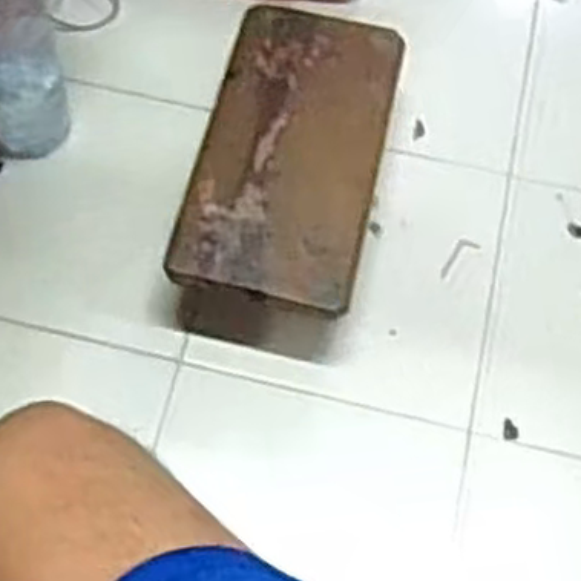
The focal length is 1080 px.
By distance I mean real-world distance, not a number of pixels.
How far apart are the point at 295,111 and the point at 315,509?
399 millimetres

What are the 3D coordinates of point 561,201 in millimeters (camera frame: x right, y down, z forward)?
(307, -101, 1215)

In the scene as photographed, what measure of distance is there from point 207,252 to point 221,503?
0.778ft

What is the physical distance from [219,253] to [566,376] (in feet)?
1.265

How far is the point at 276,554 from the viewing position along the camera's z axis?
103.8 cm

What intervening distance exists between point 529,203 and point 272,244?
33.6 cm

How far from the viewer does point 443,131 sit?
1.251 m

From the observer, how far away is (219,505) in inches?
40.74

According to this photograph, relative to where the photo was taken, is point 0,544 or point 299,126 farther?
point 299,126

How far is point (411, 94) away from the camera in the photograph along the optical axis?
126.6 cm

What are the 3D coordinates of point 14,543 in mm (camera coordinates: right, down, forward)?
(-133, 120, 531)

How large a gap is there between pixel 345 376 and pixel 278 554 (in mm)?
184

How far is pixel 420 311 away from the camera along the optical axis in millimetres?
1147

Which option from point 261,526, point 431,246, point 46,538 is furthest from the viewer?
point 431,246

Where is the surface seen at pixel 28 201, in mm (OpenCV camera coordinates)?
(-293, -100, 1198)

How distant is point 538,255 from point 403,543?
349 mm

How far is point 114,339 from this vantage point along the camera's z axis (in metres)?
1.134

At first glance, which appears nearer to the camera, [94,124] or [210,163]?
[210,163]

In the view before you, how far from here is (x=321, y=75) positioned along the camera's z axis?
1.125 meters

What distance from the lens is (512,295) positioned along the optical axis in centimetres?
116.5

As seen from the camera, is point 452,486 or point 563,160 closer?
point 452,486

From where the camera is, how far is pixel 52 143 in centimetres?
120.2

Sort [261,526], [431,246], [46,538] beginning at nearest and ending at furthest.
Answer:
1. [46,538]
2. [261,526]
3. [431,246]
